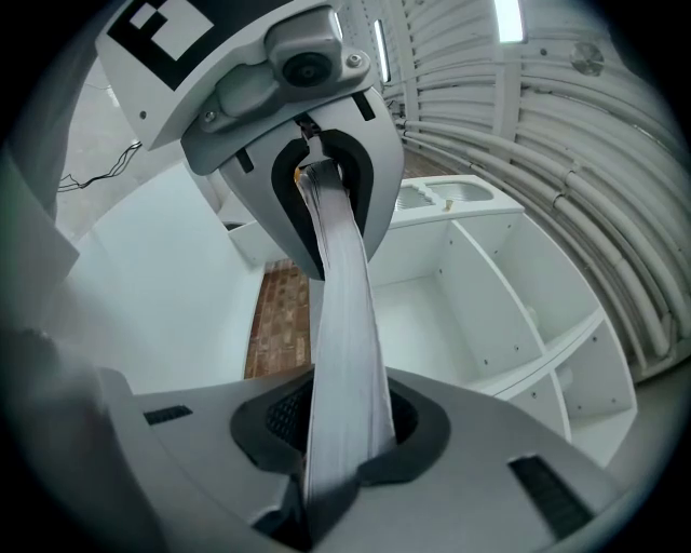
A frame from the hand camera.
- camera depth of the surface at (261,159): 0.067 metres
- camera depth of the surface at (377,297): 0.569 metres
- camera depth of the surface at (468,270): 0.359 metres
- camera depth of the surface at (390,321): 0.508 metres
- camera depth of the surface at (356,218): 0.095 metres
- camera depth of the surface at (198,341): 0.377 metres
